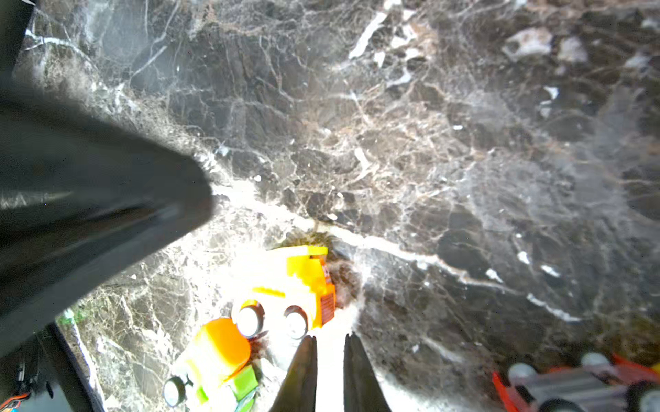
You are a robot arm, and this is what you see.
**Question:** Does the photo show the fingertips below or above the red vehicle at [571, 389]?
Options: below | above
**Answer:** above

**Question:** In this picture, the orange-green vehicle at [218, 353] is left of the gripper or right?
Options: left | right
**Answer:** left

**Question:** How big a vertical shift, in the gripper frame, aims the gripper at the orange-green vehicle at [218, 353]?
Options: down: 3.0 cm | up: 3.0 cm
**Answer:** down: 3.0 cm

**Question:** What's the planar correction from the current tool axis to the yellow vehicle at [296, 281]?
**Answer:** left: 1.4 cm / up: 1.6 cm

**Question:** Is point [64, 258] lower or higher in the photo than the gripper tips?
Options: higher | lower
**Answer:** higher

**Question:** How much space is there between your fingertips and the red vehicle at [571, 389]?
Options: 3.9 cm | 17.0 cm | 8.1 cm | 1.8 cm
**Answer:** 8.1 cm

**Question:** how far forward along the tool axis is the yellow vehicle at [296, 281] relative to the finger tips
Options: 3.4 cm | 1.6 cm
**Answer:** 1.6 cm

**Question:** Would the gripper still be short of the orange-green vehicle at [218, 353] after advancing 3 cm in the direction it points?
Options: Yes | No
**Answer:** No

